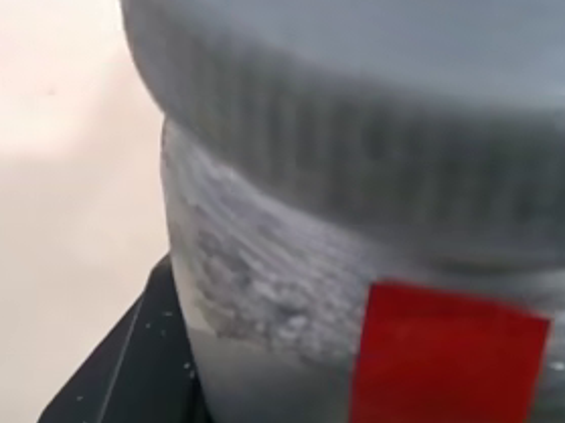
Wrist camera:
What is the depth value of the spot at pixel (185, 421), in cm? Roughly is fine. 6
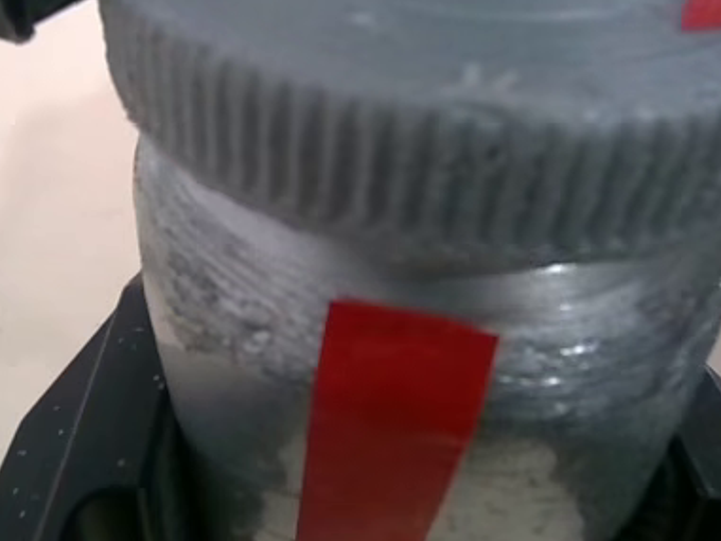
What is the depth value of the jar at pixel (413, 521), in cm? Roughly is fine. 6
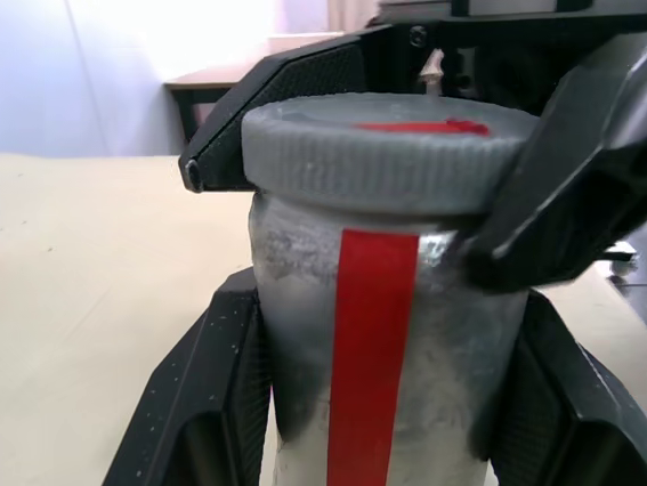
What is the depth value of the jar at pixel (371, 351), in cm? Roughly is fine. 6
